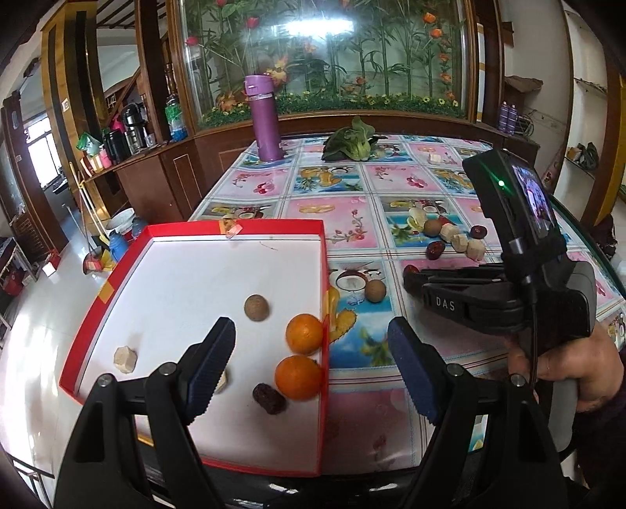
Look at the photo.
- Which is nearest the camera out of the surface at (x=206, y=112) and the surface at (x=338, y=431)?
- That would be the surface at (x=338, y=431).
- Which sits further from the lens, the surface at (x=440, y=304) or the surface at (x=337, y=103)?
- My answer is the surface at (x=337, y=103).
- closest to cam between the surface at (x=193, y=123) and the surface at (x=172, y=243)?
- The surface at (x=172, y=243) is the nearer one.
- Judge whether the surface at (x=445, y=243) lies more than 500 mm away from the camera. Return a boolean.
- false
